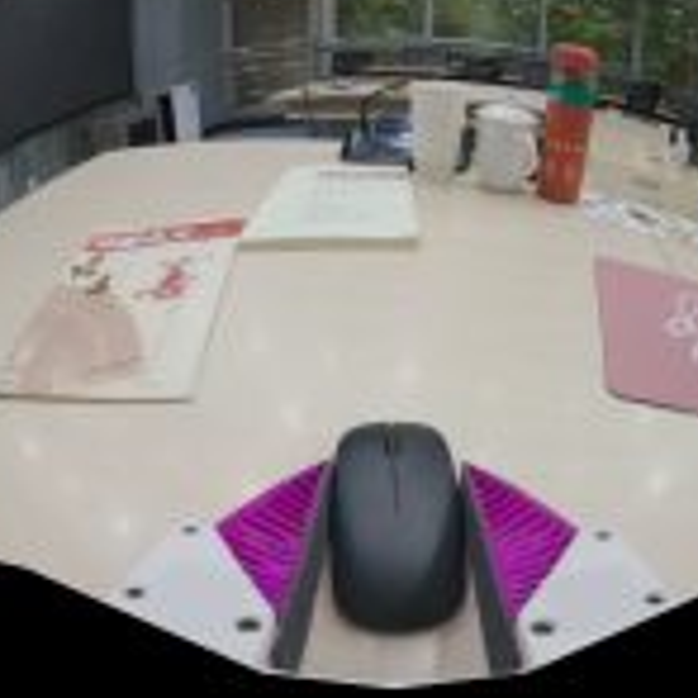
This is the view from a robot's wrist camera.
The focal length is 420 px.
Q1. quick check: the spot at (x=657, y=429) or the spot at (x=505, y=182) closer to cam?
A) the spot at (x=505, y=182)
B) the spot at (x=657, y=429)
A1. B

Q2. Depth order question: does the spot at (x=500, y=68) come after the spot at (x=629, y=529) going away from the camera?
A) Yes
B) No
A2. A

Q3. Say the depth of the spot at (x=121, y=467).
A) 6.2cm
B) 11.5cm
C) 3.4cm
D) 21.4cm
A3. D

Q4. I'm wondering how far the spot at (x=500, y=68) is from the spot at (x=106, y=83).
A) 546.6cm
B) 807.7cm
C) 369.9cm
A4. C

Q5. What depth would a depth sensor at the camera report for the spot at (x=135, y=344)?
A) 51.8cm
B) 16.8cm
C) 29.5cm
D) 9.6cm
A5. C

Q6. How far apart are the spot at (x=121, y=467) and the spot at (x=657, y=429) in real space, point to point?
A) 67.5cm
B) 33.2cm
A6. B

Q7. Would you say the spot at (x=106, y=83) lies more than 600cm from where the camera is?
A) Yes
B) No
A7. B

